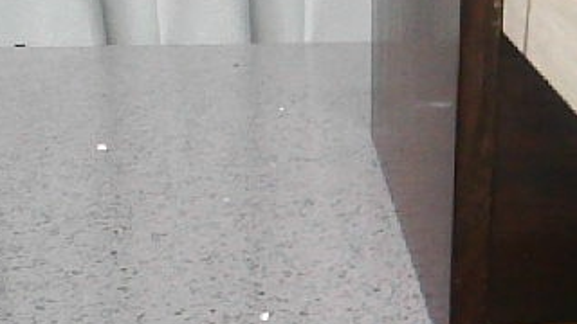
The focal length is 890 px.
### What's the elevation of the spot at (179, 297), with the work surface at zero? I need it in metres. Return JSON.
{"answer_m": 0.000}

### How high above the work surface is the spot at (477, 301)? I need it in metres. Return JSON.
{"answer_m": 0.026}

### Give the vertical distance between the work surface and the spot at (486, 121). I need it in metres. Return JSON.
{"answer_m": 0.090}

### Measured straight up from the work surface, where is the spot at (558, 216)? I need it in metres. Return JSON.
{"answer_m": 0.056}

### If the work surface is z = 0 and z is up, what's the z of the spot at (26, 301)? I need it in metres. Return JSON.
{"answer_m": 0.000}

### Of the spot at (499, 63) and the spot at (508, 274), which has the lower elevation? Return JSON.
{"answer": "spot at (508, 274)"}

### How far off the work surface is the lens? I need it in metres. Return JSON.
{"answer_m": 0.174}

